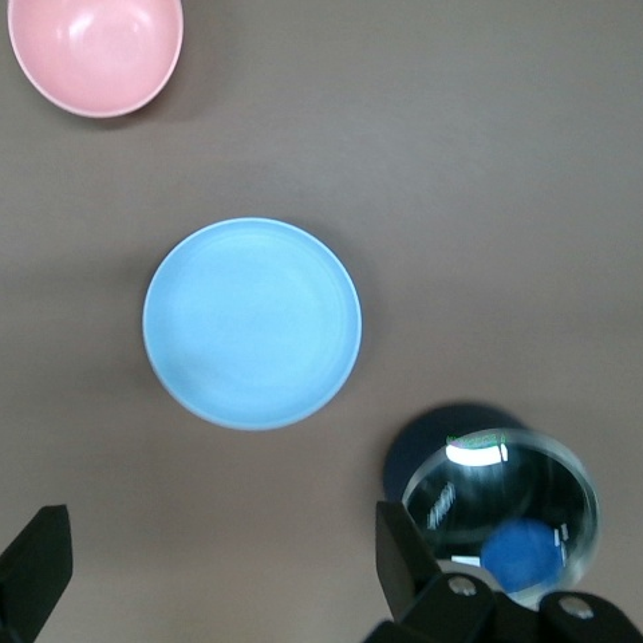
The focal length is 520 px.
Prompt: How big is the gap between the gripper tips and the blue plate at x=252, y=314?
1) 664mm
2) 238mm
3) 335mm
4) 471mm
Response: 3

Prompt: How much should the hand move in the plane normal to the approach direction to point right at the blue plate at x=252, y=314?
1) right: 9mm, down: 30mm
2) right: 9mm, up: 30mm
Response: 2

